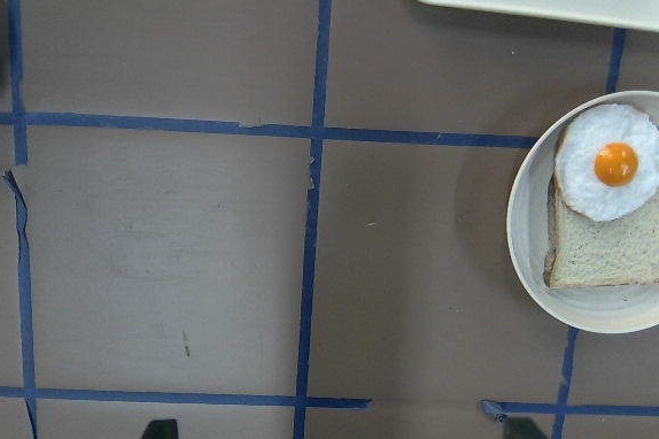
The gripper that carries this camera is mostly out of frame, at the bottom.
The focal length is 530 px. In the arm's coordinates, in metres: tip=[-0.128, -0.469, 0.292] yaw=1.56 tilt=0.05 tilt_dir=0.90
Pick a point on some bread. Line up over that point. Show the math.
Bread: pixel (591, 253)
Where the gripper would land: (298, 259)
Gap right in the image ≈ 0.244 m
Gap up in the image ≈ 0.002 m
Image right, in the arm's axes = (cos(yaw), sin(yaw)) = (cos(1.56), sin(1.56)) = (0.011, 1.000)
Image up, in the arm's axes = (-sin(yaw), cos(yaw)) = (-1.000, 0.011)
Move = gap right · image right + gap up · image up = 0.244 · (0.011, 1.000) + 0.002 · (-1.000, 0.011) = (0.001, 0.244) m
New position = tip + move = (-0.128, -0.469) + (0.001, 0.244) = (-0.127, -0.225) m
Length of the move = √(0.001² + 0.244²) = 0.244 m
Lined up already (within 0.02 m)? 0.244 ≥ 0.02, so no
